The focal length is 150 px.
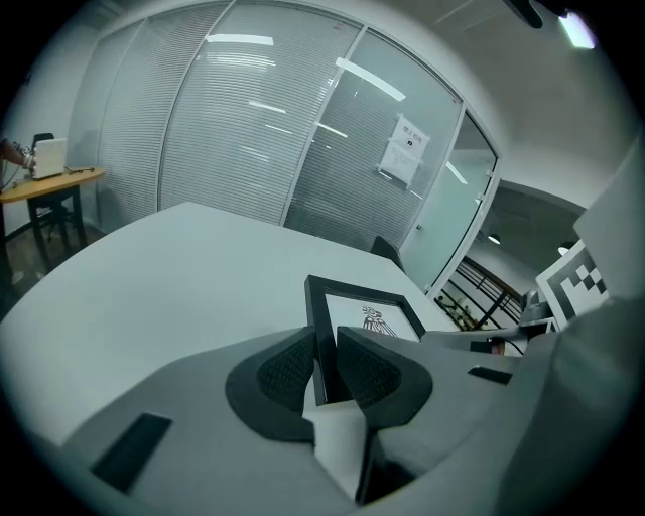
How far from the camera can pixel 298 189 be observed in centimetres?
104.2

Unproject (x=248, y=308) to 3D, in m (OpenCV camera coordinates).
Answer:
(-0.134, 0.095, 0.245)

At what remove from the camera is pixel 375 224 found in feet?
4.19

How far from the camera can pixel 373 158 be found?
100.6 centimetres

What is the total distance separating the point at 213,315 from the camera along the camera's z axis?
0.20m

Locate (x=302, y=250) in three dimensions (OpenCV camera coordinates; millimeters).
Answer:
(-72, -16, 510)

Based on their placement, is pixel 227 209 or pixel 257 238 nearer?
pixel 257 238

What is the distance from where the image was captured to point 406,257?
2.09 meters

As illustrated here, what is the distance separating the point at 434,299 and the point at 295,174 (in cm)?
256.0

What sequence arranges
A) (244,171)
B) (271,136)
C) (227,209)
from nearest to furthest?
(271,136) < (244,171) < (227,209)

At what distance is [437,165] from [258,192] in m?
1.56

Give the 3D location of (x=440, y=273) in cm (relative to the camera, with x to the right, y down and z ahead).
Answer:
(160.7, 25.4, 179.1)

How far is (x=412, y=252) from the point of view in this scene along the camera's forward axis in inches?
79.31

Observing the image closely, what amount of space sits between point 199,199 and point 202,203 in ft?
0.13

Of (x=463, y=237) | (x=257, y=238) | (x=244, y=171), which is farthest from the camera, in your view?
(x=463, y=237)

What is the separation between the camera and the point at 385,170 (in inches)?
41.73

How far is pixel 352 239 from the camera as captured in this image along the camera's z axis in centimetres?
131.1

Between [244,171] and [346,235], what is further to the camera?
[346,235]

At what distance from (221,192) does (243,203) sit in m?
0.19

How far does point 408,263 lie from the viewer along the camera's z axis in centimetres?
208.2

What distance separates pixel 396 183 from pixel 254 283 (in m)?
1.29

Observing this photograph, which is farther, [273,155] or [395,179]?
[395,179]

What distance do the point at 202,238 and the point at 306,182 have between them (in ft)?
2.80
